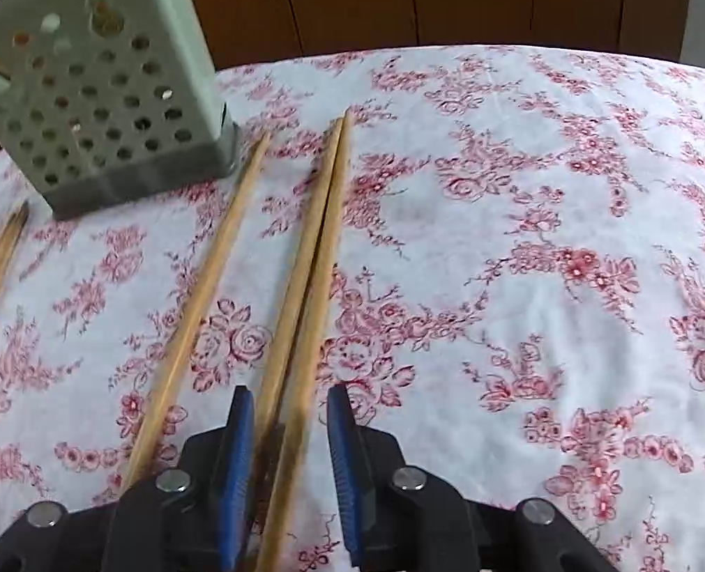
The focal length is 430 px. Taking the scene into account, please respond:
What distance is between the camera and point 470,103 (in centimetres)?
24.7

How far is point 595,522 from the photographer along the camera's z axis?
0.104 meters

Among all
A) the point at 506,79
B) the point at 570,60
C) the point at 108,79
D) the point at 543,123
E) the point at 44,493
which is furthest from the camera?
the point at 570,60

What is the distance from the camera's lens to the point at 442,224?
0.605ft

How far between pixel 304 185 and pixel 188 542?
0.580ft

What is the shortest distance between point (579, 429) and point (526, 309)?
5.0 cm

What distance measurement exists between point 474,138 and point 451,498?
0.198 meters

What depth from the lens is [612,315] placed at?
14.7 cm

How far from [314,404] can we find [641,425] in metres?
0.118

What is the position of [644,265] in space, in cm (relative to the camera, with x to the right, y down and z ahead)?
(13.2, -1.0, 16.0)

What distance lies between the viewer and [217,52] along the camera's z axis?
117.7 centimetres

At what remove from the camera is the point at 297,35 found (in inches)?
46.07

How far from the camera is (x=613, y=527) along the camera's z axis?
102 mm

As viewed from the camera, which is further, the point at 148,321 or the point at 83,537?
the point at 148,321

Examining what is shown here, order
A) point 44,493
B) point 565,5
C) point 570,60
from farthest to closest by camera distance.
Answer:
point 565,5
point 570,60
point 44,493

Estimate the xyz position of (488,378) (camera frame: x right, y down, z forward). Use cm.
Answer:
(4.7, 3.1, 13.9)

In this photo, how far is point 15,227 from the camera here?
0.729ft

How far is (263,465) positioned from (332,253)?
8.9cm

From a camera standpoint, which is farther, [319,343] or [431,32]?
[431,32]

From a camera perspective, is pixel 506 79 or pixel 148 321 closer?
pixel 148 321

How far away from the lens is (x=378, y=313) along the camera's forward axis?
0.524 feet

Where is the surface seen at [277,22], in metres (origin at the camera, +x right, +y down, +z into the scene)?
(-0.203, -0.813, 1.126)
